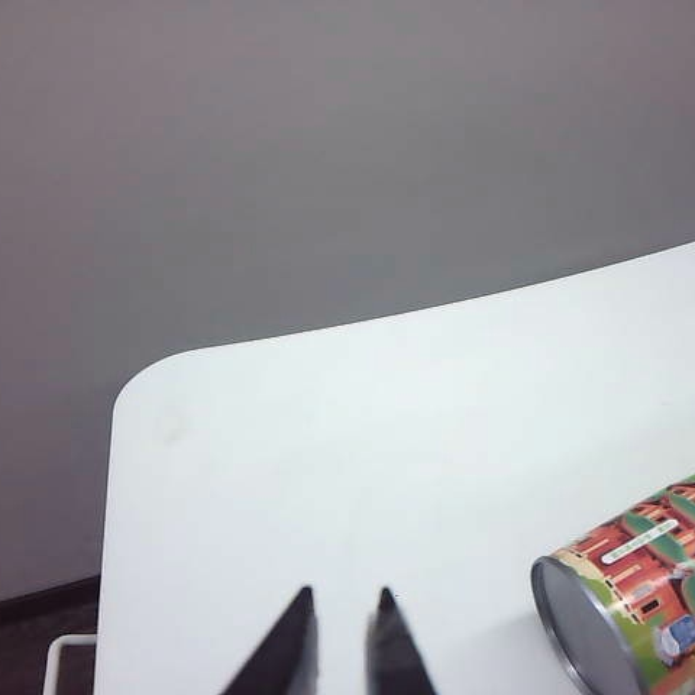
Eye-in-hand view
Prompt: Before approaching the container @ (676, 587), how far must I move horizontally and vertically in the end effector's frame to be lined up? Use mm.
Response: right by 102 millimeters / down by 105 millimeters

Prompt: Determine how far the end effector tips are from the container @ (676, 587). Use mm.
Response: 175 millimeters

